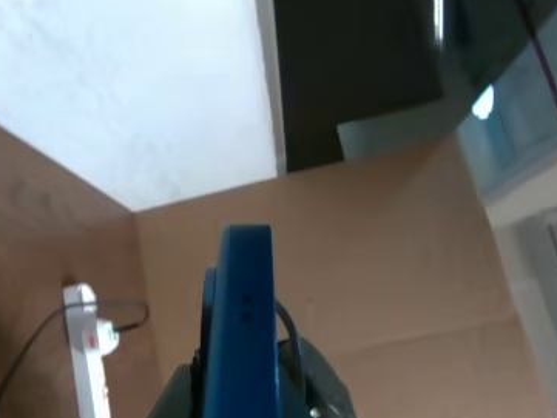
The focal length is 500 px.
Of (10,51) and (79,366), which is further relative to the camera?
(79,366)

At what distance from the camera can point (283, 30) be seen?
697 mm

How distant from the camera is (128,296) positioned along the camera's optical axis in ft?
3.339

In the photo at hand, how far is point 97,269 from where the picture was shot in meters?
0.882

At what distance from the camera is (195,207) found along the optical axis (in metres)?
1.173

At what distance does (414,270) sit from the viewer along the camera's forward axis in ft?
3.570

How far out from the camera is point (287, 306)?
110.5 cm

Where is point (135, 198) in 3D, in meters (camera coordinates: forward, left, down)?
(1.080, 0.317, -0.023)

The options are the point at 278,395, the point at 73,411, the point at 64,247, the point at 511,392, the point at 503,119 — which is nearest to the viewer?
the point at 278,395

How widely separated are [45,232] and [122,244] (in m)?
0.345

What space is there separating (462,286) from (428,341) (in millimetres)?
135

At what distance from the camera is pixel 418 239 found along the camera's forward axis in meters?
1.099

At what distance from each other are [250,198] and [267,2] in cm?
63.5

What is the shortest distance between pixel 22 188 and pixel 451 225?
2.758 ft

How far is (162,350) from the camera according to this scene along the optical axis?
110.1 cm

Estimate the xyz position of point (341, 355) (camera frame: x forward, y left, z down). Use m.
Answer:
(1.072, -0.130, 0.310)

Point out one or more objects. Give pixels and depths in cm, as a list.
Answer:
- phone [243,320]: 8.5 cm
- socket [90,374]: 68.8 cm

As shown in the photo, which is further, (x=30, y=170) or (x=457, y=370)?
(x=457, y=370)
